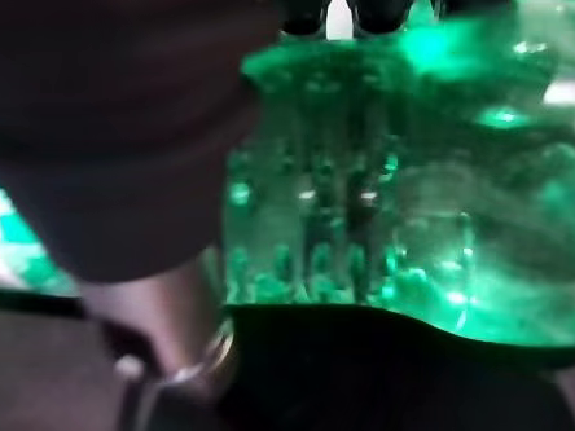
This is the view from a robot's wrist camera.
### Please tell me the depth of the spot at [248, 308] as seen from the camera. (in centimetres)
12.0 cm

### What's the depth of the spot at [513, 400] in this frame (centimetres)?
10.9 cm

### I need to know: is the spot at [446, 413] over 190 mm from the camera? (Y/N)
N

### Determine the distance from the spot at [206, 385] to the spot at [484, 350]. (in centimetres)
7.8 cm

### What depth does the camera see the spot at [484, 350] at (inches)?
4.5 in

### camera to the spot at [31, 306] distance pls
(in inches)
6.3 in

